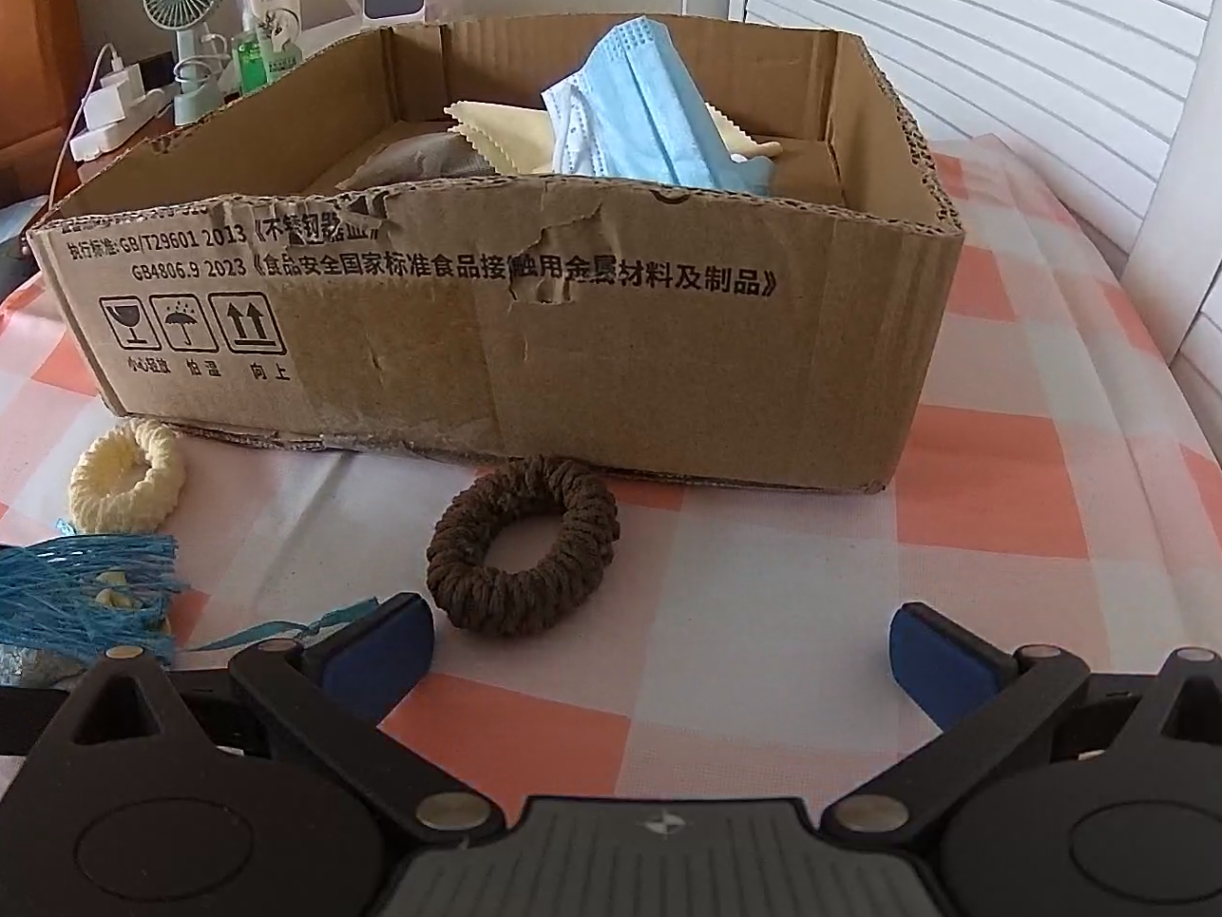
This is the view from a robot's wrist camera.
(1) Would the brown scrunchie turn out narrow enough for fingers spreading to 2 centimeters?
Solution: no
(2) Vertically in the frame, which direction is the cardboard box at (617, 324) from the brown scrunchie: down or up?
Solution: up
